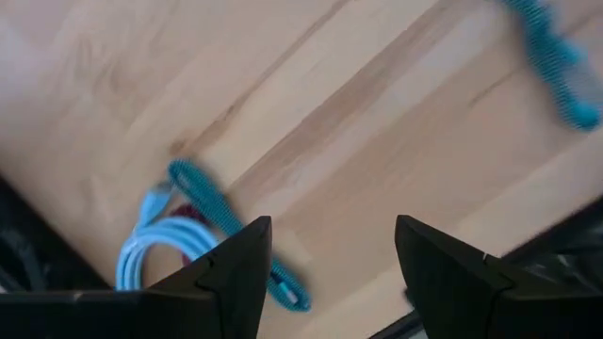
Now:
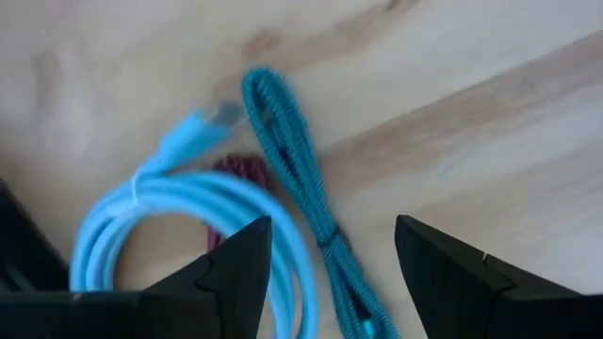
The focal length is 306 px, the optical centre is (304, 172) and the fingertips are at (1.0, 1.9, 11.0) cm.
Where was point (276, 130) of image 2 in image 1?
[191, 191]
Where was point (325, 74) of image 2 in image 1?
[212, 152]
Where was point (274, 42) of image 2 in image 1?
[182, 144]
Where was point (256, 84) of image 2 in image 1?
[172, 171]
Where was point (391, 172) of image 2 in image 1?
[265, 192]
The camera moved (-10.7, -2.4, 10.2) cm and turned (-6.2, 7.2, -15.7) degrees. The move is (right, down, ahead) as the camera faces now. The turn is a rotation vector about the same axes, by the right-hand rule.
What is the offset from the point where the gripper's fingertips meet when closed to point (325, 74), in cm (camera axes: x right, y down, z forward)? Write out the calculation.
Match in image 1: (212, 152)
Lens distortion: small
Corrected for the turn = (212, 152) rotated by (6.2, -7.2, 15.7) degrees = (181, 86)
Shift in x = 181 - 325 = -144 px
Pixels from centre = 181 - 304 = -123 px
Depth = (focal length * move right - pixels from centre * move ahead) / shift = (306 * (-10.7) - (-123) * 10.2) / (-144) = (-3274.2 - (-1254.6)) / (-144) = -2019.6 / (-144) = 14.0 cm
Right of the camera = (x - centre x) * depth / focal length = (325 - 304) * 14.0 / 306 = 1.0 cm
Down from the camera = (y - centre y) * depth / focal length = (74 - 172) * 14.0 / 306 = -4.5 cm
Offset = (right, down, depth) - fingertips = (1.0, -4.5, 14.0) - (1.0, 1.9, 11.0) = (0.0, -6.4, 3.0) cm
Between the fingers? no
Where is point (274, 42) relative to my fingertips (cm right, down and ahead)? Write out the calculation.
Match in image 1: (182, 144)
Lens distortion: small
Corrected for the turn = (182, 144) rotated by (6.2, -7.2, 15.7) degrees = (150, 67)
Shift in x = 150 - 274 = -124 px
Pixels from centre = 150 - 304 = -154 px
Depth = (focal length * move right - pixels from centre * move ahead) / shift = (306 * (-10.7) - (-154) * 10.2) / (-124) = (-3274.2 - (-1570.8)) / (-124) = -1703.4 / (-124) = 13.7 cm
Right of the camera = (x - centre x) * depth / focal length = (274 - 304) * 13.7 / 306 = -1.3 cm
Down from the camera = (y - centre y) * depth / focal length = (42 - 172) * 13.7 / 306 = -5.8 cm
Offset = (right, down, depth) - fingertips = (-1.3, -5.8, 13.7) - (1.0, 1.9, 11.0) = (-2.3, -7.7, 2.7) cm
Between the fingers? no
